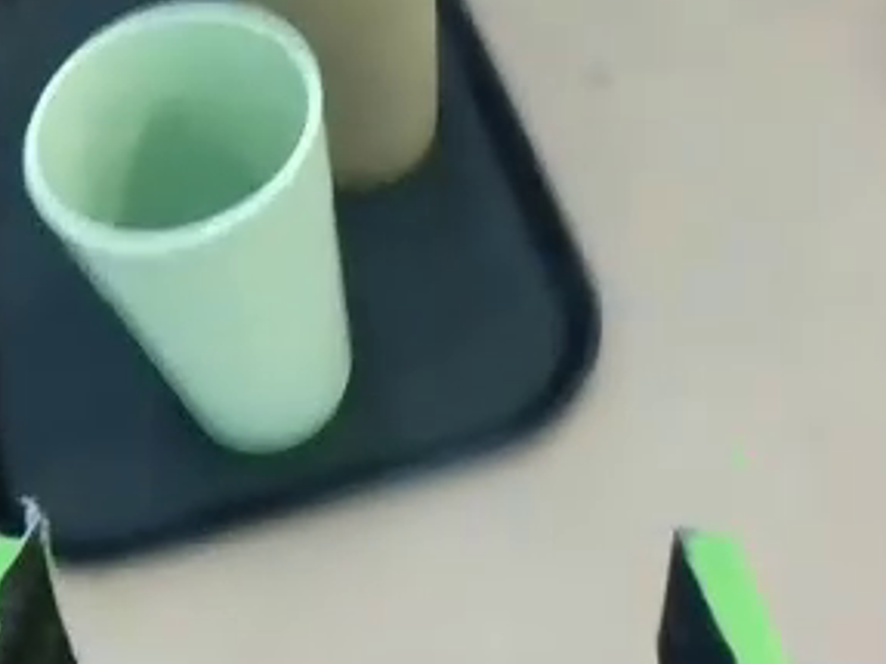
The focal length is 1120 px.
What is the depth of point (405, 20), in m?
0.411
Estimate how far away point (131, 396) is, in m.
0.448
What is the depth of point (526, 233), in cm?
46.6
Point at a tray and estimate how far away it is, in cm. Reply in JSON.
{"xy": [470, 291], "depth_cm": 45.5}
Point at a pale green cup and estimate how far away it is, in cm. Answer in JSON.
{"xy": [174, 152], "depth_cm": 37.6}
